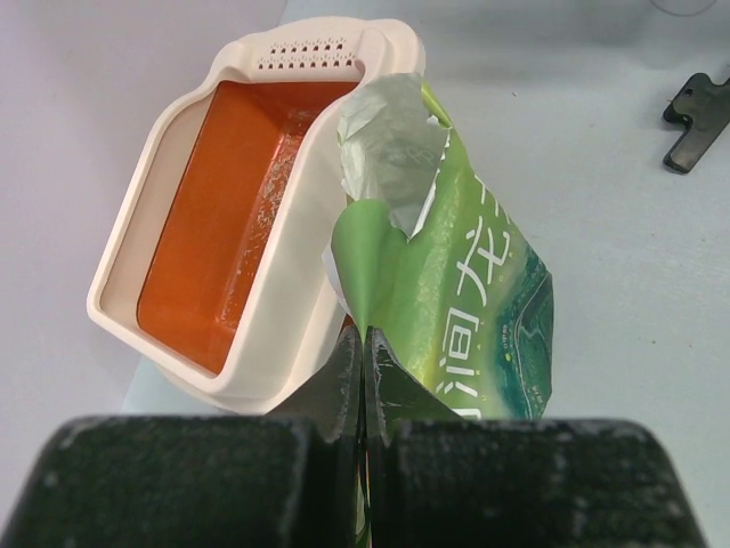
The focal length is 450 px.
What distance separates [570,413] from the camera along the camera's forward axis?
0.361 metres

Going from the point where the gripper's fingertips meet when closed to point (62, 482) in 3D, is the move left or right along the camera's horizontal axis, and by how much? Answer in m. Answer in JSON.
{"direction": "left", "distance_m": 0.020}

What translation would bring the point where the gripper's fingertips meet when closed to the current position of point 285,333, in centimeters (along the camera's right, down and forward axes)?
(-6.5, 2.7, 20.9)

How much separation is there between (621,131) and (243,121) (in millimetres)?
420

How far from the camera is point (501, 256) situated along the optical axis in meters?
0.260

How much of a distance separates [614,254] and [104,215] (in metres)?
0.575

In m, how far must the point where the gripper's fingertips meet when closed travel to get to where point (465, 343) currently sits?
0.098

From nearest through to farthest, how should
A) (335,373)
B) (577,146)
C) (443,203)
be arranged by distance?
(335,373)
(443,203)
(577,146)

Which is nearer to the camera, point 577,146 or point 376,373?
point 376,373

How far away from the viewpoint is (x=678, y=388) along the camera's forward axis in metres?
0.329

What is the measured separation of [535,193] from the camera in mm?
418

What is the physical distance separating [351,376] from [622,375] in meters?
0.325

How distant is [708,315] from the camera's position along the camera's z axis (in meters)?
0.330

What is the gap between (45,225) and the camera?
1.672ft

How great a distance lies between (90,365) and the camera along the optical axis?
601 mm

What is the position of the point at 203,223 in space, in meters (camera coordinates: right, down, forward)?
(-0.203, -0.067, 0.547)

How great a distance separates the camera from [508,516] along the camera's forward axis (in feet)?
0.099

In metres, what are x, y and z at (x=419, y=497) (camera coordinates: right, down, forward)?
(0.004, 0.016, 0.032)

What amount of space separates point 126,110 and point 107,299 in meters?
0.244

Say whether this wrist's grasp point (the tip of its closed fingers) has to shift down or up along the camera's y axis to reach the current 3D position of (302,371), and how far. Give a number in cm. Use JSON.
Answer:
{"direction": "down", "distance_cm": 6.0}

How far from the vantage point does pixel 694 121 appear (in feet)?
1.157

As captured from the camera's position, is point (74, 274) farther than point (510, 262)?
Yes

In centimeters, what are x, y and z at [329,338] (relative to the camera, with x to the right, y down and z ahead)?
(-3.3, 5.0, 37.0)

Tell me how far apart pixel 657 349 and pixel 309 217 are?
290 millimetres

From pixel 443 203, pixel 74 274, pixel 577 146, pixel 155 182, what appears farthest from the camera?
pixel 74 274

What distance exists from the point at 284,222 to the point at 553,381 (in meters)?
0.257

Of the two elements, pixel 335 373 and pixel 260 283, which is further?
pixel 260 283
